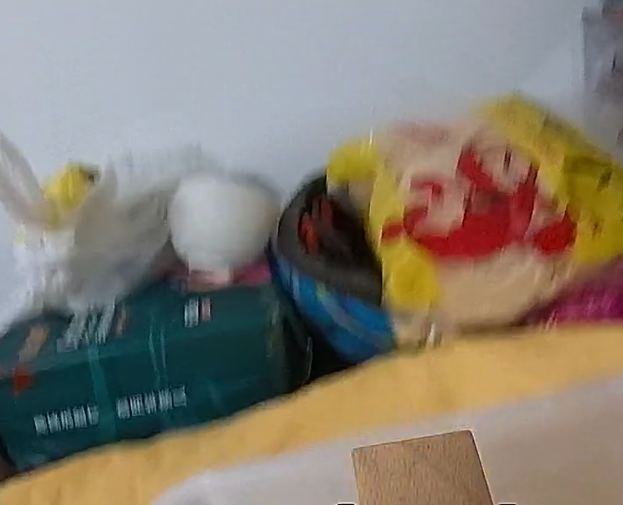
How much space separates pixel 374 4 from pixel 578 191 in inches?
10.66

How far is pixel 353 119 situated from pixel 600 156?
234 mm

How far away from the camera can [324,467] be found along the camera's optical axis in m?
0.247

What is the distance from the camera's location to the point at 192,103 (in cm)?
58.7

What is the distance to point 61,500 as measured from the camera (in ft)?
1.242

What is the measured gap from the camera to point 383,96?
60.6 cm

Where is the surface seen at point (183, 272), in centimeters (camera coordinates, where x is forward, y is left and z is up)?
(55.9, 11.2, -1.5)

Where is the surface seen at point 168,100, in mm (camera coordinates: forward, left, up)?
(583, 134, 144)

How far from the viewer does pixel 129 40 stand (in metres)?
0.558

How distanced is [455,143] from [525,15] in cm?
22.3

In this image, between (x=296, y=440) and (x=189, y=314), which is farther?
(x=189, y=314)

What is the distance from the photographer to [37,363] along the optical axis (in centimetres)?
46.3

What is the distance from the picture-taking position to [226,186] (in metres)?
0.525

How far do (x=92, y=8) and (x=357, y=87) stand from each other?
260mm

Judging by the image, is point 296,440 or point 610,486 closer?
point 610,486

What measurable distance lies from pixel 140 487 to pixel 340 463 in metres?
0.200

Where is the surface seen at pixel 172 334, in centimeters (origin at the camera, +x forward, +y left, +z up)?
(46.8, 10.3, -5.8)

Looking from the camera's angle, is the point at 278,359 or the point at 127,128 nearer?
the point at 278,359

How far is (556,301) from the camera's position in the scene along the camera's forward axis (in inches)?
17.19

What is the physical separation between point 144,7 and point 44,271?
0.251 meters

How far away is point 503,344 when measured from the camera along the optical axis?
42.3 centimetres

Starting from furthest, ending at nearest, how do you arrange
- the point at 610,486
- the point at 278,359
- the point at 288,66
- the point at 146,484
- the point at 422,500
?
the point at 288,66 > the point at 278,359 > the point at 146,484 > the point at 610,486 > the point at 422,500

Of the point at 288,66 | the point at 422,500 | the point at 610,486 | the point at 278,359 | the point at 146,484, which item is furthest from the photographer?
the point at 288,66
